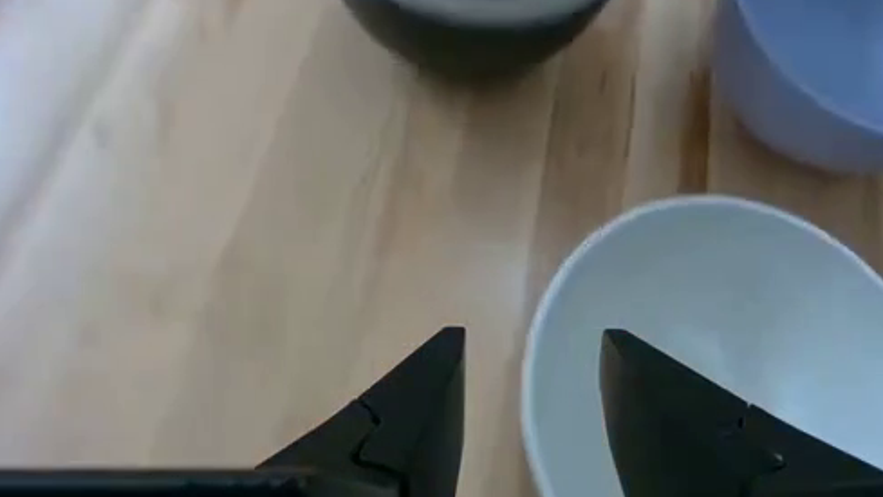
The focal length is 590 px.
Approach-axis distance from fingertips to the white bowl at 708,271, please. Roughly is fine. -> The approach-axis offset between the TCP and the white bowl at 708,271 is 14 centimeters.
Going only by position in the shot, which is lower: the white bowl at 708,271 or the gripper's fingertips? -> In the shot, the gripper's fingertips appear lower than the white bowl at 708,271.
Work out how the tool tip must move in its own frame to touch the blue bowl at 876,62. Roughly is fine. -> In the end effector's own frame, reaching the blue bowl at 876,62 takes a move of 20 centimeters right, 5 centimeters up and 24 centimeters forward.
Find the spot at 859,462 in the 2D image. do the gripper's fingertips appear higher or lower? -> In the 2D image, the gripper's fingertips appear higher than the spot at 859,462.
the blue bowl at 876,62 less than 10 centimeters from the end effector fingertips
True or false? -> false
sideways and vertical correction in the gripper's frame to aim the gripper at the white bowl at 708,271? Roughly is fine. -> To center the white bowl at 708,271 on the tool axis, the gripper moves 8 centimeters right and 4 centimeters down.
